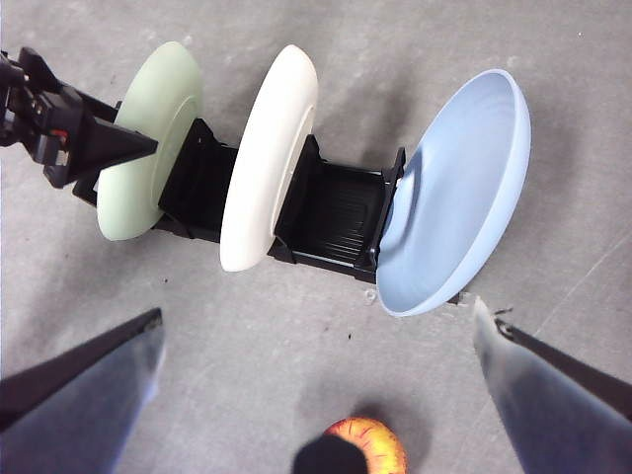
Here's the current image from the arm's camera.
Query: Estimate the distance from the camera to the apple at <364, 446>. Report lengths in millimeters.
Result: 331 mm
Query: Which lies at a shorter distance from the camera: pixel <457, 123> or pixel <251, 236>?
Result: Pixel <251, 236>
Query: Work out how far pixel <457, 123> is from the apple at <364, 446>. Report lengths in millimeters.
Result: 273 mm
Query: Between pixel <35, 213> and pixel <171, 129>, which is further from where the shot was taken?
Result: Pixel <35, 213>
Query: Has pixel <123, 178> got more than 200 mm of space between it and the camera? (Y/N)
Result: Y
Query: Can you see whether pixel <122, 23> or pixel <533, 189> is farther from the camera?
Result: Pixel <122, 23>
